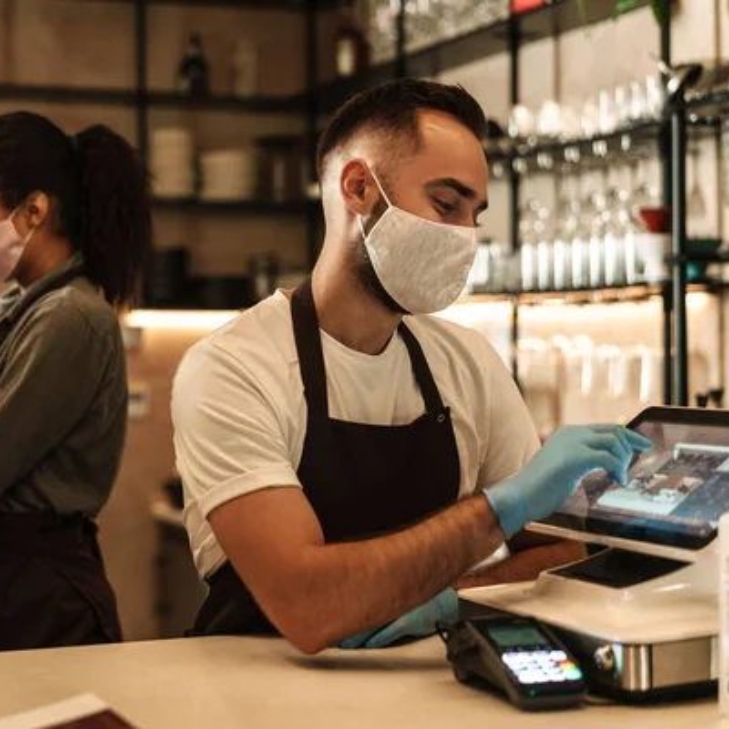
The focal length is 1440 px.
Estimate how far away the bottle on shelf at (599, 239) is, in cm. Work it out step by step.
Edges: (601, 192), (596, 287)
Actual size ≈ 26.8 cm
Size in pixels = √((601 - 596)² + (287 - 192)²) = 95 px
Depth = focal length × actual size / size in pixels = 1440 × 26.8 / 95 = 406.2 cm
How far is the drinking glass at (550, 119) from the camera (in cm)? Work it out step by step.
Edges: (550, 100), (550, 137)
Actual size ≈ 11.3 cm
Size in pixels = 137 - 100 = 37 px
Depth = focal length × actual size / size in pixels = 1440 × 11.3 / 37 = 439.8 cm
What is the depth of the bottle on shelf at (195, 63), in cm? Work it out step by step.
Edges: (192, 31), (196, 96)
Actual size ≈ 26.9 cm
Size in pixels = √((196 - 192)² + (96 - 31)²) = 65 px
Depth = focal length × actual size / size in pixels = 1440 × 26.9 / 65 = 595.9 cm
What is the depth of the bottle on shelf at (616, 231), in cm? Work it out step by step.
Edges: (616, 188), (614, 286)
Actual size ≈ 27.0 cm
Size in pixels = √((616 - 614)² + (286 - 188)²) = 98 px
Depth = focal length × actual size / size in pixels = 1440 × 27.0 / 98 = 396.7 cm
